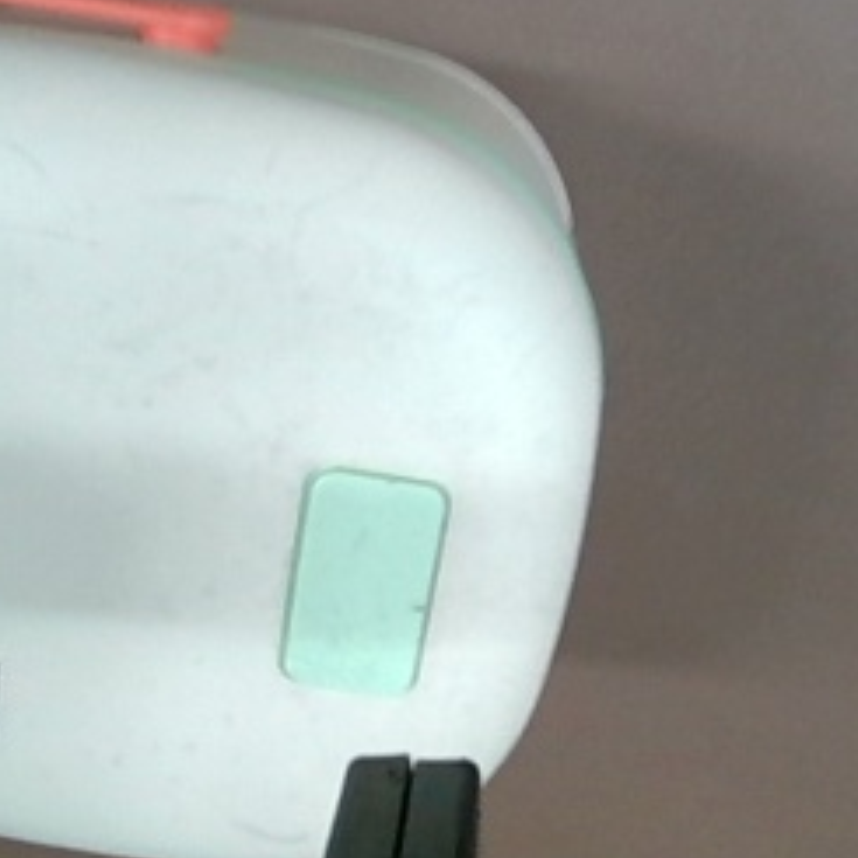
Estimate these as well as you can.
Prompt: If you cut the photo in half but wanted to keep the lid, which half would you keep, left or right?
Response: left

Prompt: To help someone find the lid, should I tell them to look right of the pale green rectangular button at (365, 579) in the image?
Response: no

